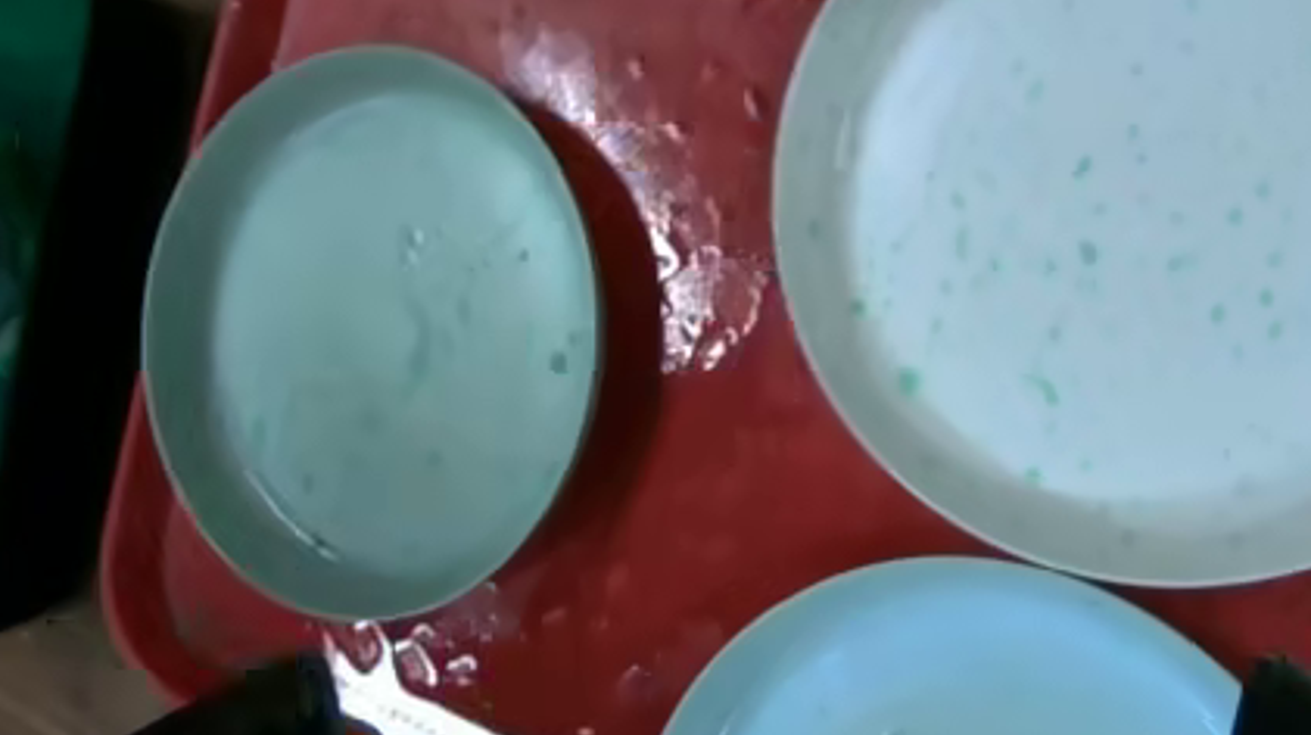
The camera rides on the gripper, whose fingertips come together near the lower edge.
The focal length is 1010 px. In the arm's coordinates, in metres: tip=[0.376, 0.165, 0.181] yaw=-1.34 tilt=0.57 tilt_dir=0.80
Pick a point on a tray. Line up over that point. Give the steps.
Tray: pixel (702, 459)
Going straight down, the gripper lands at: (1012, 495)
Offset right in the picture ≈ -0.093 m
Offset up in the picture ≈ 0.005 m
Picture right, in the arm's axes = (cos(yaw), sin(yaw)) = (cos(-1.34), sin(-1.34)) = (0.229, -0.973)
Picture up, in the arm's axes = (-sin(yaw), cos(yaw)) = (0.973, 0.229)
Move = offset right × picture right + offset up × picture up = -0.093 × (0.229, -0.973) + 0.005 × (0.973, 0.229) = (-0.016, 0.092) m
Goal = tip + move = (0.376, 0.165) + (-0.016, 0.092) = (0.360, 0.257) m
Distance to move = √((-0.016)² + 0.092²) = 0.093 m
Lined up already (within 0.02 m)? 0.093 ≥ 0.02, so no
